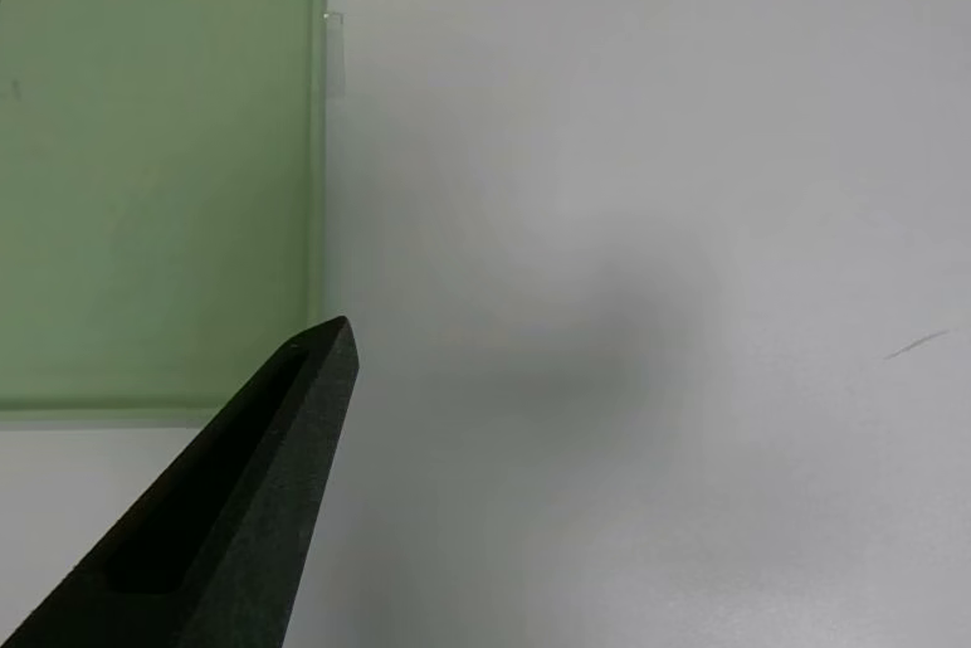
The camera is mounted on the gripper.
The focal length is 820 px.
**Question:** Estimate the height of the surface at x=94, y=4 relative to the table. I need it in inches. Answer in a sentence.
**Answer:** Its height is 0.0 inches.

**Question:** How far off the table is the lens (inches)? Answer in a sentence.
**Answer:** The camera is at 10.7 inches.

